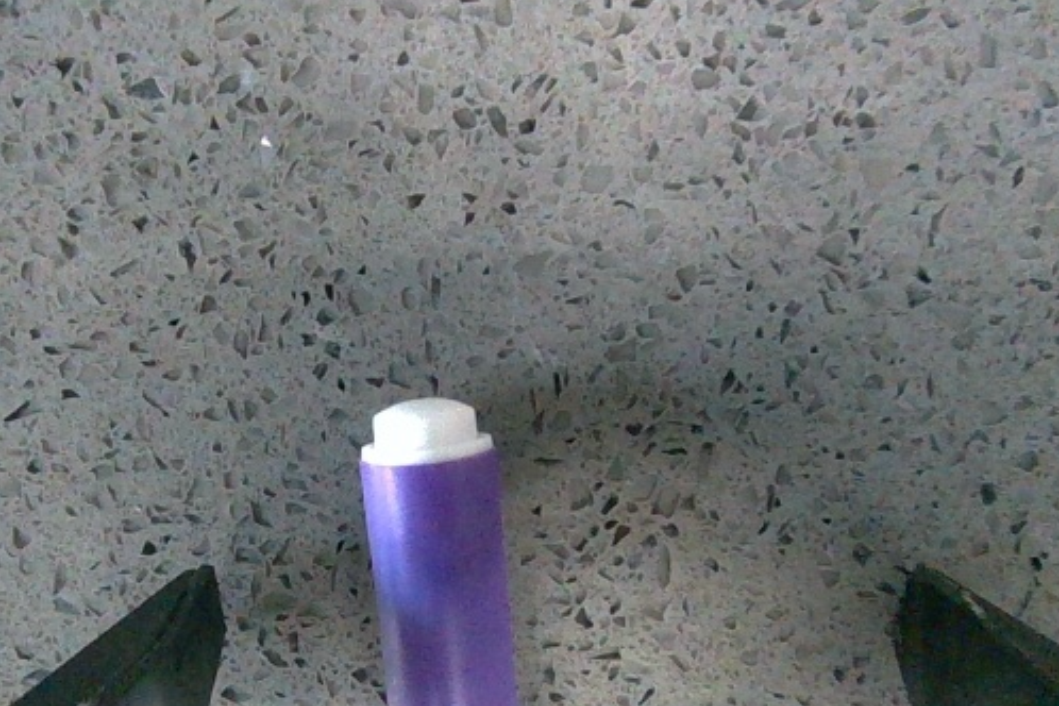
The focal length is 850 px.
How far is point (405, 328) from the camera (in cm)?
10.1
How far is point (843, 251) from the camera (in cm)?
9.9
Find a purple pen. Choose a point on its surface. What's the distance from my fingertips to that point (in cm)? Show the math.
Where the fingertips would meet: pixel (549, 602), depth ≈ 10.2 cm
Purple pen: pixel (428, 466), depth ≈ 9.1 cm
Ahead = object depth - fingertip depth = 9.1 - 10.2 = -1.1 cm
Right of the fingertips ≈ -1.4 cm
Down from the fingertips ≈ -1.7 cm
Total distance = √(ahead² + right² + down²) = √((-1.1)² + (-1.4)² + (-1.7)²) = 2.5 cm
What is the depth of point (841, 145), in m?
0.098
